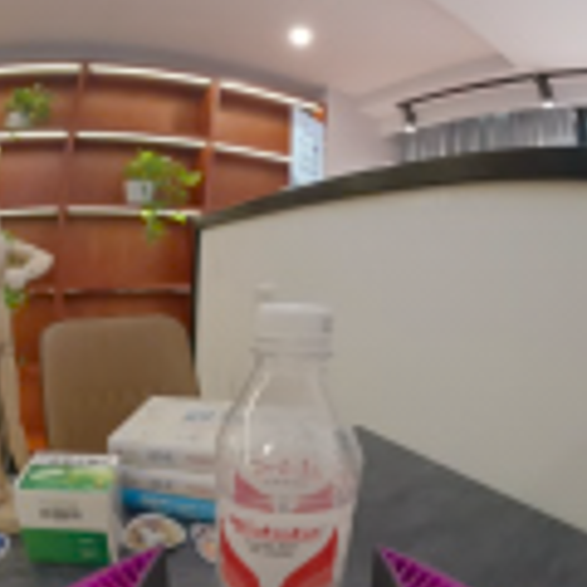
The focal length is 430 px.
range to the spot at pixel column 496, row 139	2.334 m.
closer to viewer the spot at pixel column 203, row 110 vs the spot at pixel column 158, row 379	The spot at pixel column 158, row 379.
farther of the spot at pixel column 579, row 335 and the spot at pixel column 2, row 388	The spot at pixel column 579, row 335.
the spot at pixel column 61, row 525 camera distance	0.265 m.
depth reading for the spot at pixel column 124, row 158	2.280 m.
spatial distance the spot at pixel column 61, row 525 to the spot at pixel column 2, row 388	0.141 m.
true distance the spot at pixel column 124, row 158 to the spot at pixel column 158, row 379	1.762 m.
